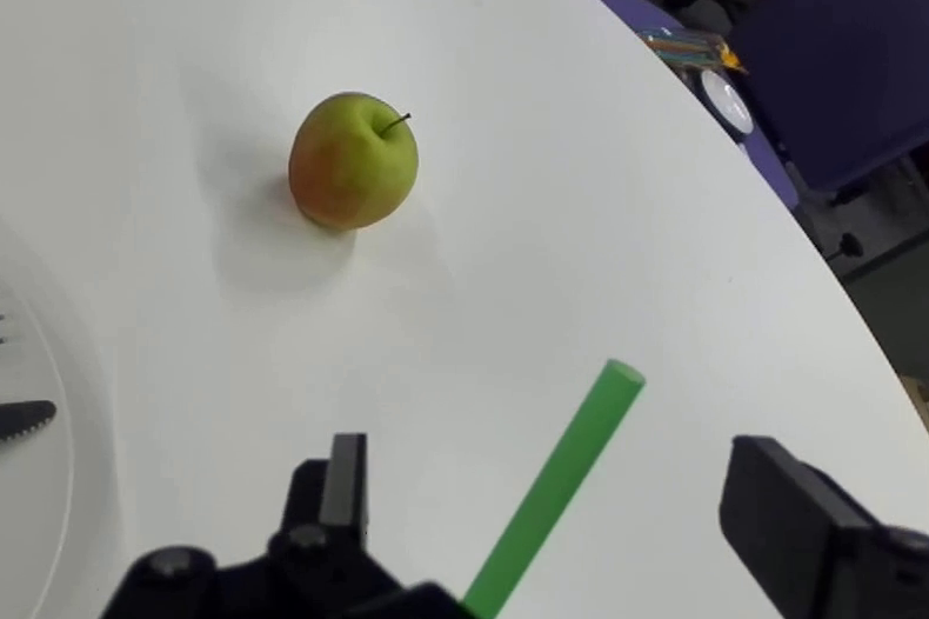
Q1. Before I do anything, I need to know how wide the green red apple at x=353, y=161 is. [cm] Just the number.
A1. 6.6

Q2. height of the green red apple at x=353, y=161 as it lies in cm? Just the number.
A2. 6.6

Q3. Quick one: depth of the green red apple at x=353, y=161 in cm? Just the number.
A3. 40.8

